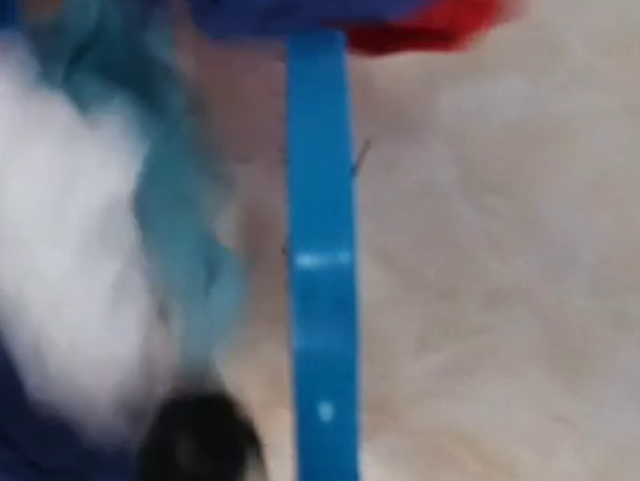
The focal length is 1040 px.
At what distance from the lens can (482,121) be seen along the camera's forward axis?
0.244 metres

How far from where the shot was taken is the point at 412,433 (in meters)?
0.243

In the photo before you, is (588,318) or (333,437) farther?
(588,318)

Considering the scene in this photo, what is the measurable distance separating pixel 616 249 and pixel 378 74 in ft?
0.242

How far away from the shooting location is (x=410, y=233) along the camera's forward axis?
0.241 m

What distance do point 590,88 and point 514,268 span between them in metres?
0.048

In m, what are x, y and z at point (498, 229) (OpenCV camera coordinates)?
(0.042, -0.003, 0.245)

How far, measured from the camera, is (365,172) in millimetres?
239

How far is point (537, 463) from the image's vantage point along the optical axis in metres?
0.249

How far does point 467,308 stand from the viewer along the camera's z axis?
24.5 cm

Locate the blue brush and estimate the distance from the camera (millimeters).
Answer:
(323, 337), 113 millimeters

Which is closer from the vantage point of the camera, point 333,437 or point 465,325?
point 333,437

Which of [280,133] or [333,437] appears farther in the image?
[280,133]

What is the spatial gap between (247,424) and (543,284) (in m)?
0.078

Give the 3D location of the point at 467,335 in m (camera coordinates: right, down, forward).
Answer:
(0.035, 0.022, 0.245)

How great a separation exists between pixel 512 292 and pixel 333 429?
0.142 m

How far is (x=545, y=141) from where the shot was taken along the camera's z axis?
0.247 meters

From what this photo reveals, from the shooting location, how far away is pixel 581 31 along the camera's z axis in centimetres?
24.9
